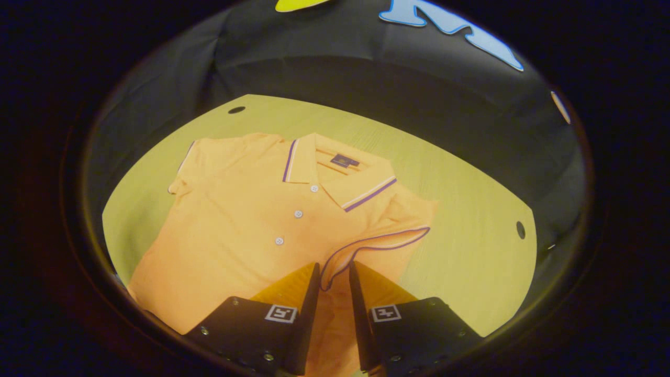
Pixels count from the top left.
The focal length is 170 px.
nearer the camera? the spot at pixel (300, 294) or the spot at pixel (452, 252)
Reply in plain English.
The spot at pixel (300, 294) and the spot at pixel (452, 252) differ in depth, and the closer of them is the spot at pixel (300, 294).
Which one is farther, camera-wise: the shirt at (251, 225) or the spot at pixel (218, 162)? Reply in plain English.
Of the shirt at (251, 225) and the spot at pixel (218, 162), the one sitting further away is the spot at pixel (218, 162).
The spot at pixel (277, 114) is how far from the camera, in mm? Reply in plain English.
From the lens, the spot at pixel (277, 114) is about 376 mm away.
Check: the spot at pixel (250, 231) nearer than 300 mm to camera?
yes
